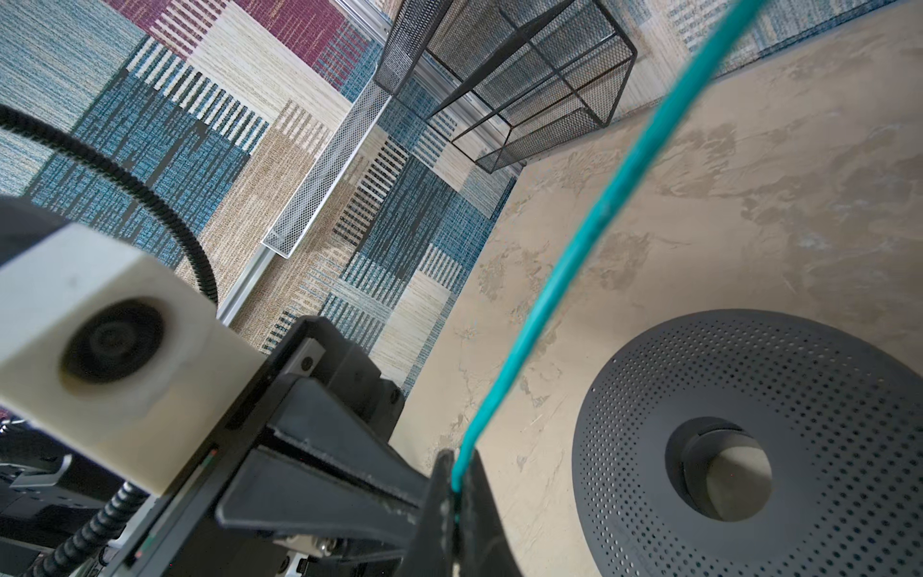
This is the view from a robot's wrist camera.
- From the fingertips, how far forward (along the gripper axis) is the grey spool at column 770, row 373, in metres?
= 0.089
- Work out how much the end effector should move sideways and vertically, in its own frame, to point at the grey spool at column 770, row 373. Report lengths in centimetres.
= right by 19.2, down by 4.6
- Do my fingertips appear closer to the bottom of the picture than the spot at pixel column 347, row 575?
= no
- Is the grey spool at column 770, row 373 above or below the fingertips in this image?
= above
